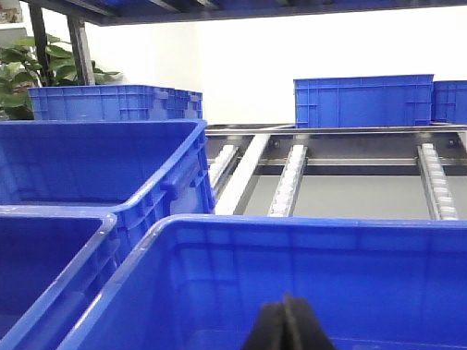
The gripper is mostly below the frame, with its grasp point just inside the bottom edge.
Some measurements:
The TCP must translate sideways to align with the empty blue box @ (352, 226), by 7 cm right.
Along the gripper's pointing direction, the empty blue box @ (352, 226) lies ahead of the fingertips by 33 cm.
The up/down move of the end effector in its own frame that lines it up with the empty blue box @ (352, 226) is 10 cm down.
